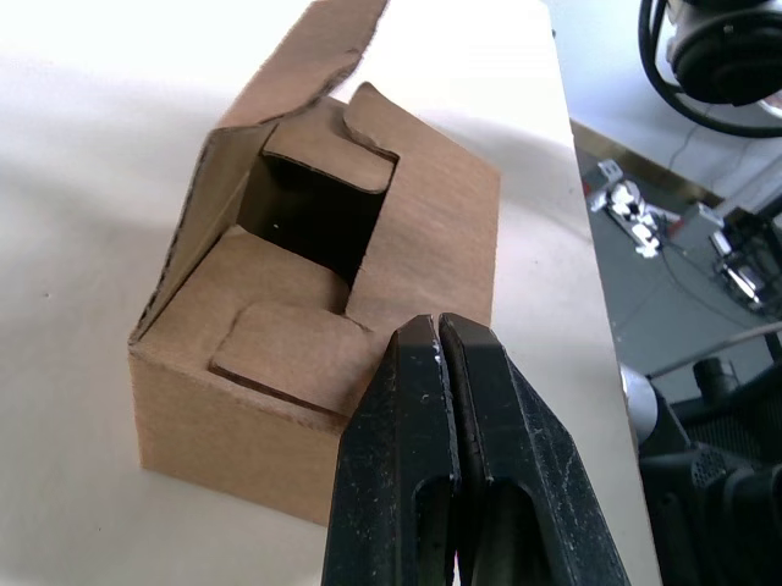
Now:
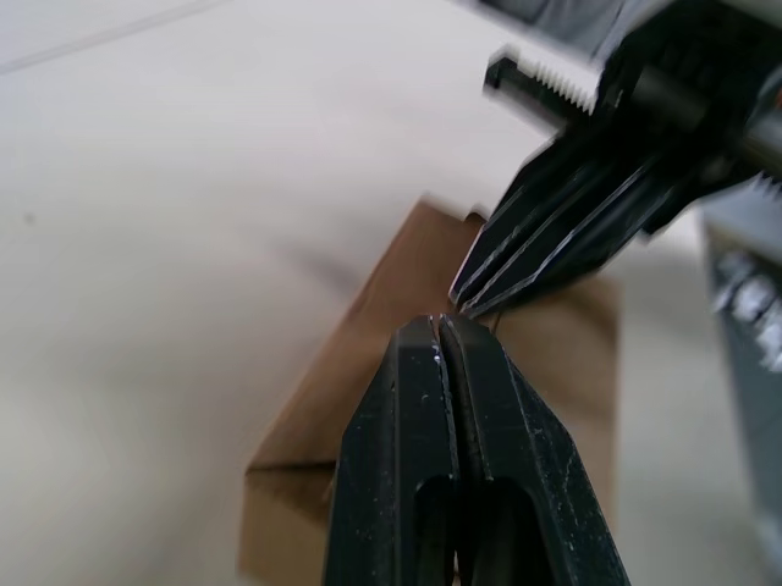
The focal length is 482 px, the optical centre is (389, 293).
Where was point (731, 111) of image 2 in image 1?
out of view
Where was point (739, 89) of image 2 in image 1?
out of view
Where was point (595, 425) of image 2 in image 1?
[468, 285]
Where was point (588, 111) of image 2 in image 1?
out of view
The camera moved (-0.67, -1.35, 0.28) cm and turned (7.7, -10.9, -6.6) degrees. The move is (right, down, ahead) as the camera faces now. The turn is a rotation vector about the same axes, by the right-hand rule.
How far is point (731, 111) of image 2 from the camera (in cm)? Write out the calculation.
In image 1: out of view, so can't triangulate
Depth by eye ≈ 11.2 cm
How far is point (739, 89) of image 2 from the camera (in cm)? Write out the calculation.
In image 1: out of view, so can't triangulate
Depth by eye ≈ 11.2 cm
